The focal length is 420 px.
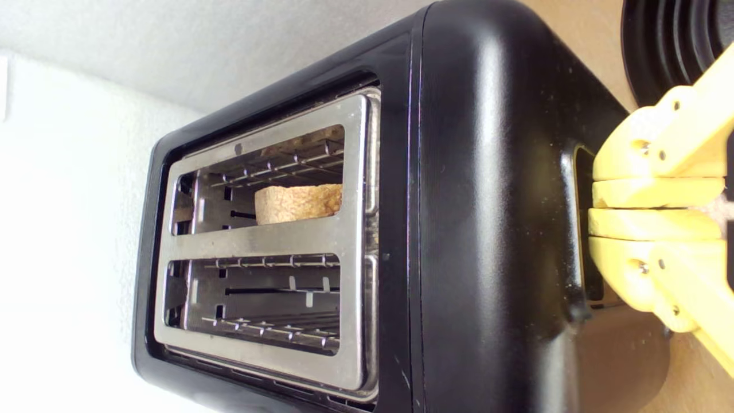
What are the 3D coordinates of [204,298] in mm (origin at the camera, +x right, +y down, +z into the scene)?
(-163, 89, 465)

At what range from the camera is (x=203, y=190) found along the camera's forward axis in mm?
472

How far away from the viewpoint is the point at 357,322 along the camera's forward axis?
239 millimetres

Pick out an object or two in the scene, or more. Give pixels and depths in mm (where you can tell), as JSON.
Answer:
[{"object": "toaster", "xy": [487, 201], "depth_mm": 189}, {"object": "bread", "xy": [298, 202]}]

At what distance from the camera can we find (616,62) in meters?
0.412

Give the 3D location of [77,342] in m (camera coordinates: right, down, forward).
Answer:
(-0.308, 0.139, 0.476)

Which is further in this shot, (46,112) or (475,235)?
(46,112)

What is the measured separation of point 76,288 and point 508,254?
49.0cm

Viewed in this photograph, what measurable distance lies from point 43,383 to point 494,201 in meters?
0.503

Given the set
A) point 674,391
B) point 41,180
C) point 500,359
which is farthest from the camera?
point 41,180

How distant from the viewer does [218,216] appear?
477mm

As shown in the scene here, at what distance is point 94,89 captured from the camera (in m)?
0.536

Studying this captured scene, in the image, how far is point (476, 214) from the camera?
19.1 centimetres

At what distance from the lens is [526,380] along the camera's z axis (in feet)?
0.584

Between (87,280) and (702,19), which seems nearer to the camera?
(702,19)

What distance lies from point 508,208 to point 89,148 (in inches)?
20.36

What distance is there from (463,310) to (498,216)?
0.045 meters

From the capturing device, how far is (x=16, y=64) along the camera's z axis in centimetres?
48.8
